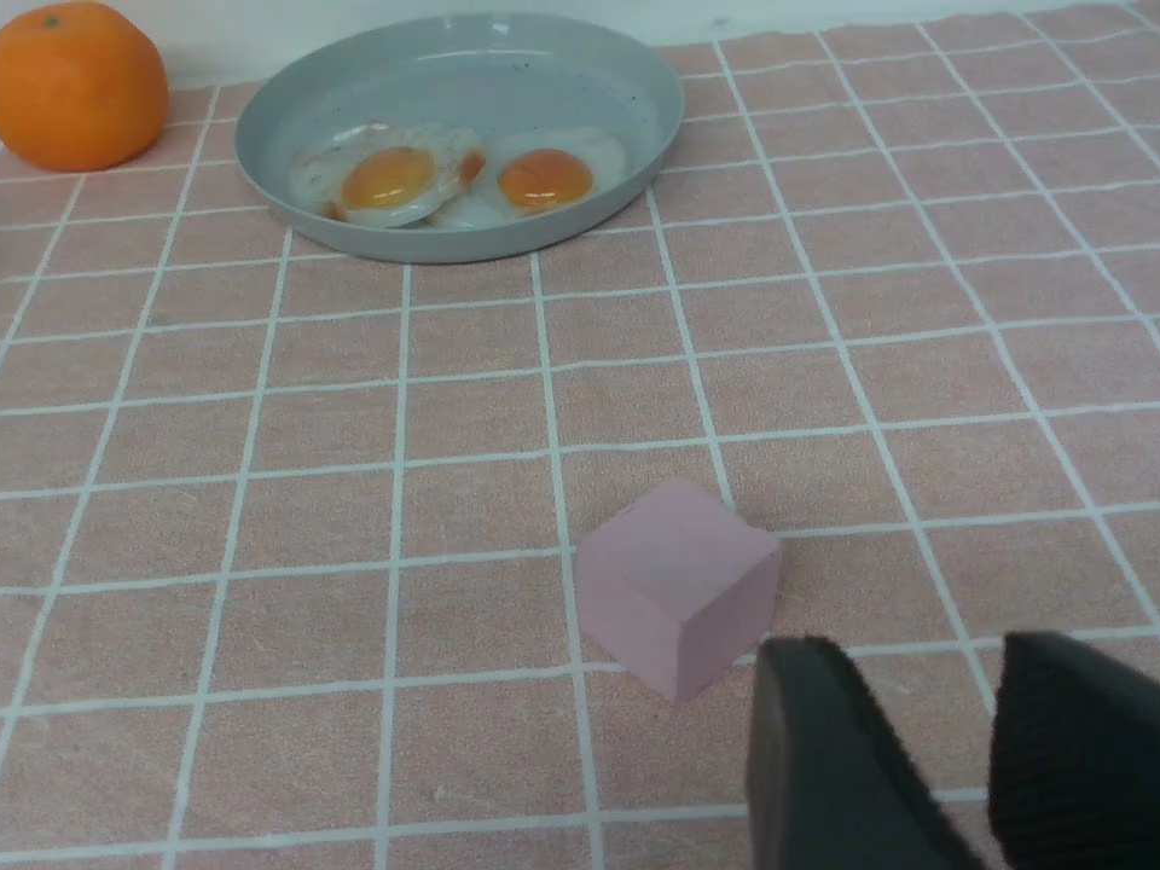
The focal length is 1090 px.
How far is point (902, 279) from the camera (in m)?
0.375
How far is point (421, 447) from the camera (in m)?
0.336
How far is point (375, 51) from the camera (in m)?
0.512
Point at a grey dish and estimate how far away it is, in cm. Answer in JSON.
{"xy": [502, 74], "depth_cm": 50.5}
